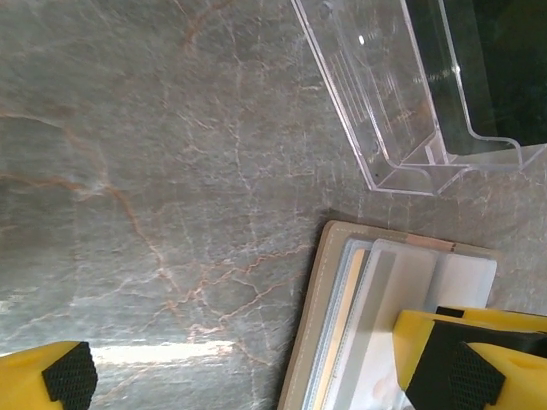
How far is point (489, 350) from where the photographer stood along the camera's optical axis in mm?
83

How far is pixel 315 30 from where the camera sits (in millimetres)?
152

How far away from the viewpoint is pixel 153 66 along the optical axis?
123 mm

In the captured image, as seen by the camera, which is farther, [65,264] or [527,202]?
[527,202]

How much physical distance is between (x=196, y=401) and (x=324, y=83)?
13.9cm

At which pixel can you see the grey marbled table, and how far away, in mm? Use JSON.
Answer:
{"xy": [102, 174], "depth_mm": 121}

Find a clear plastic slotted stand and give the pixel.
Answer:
(392,104)

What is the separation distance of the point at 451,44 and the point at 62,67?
129mm

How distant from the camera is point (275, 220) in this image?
160 mm

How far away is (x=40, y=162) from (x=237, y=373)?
113 millimetres

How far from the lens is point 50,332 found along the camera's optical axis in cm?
12.2

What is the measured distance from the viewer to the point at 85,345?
9.0 centimetres

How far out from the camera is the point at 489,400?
0.260 ft

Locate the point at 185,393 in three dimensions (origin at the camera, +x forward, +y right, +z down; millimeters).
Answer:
(154, -35, 75)

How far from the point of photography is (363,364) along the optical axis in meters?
0.198

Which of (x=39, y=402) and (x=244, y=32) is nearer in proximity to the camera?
(x=39, y=402)

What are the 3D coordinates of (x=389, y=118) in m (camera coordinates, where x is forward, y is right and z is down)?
(0.183, 0.053, -0.040)

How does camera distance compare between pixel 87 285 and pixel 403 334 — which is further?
pixel 403 334

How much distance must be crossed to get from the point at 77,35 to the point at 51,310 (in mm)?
83
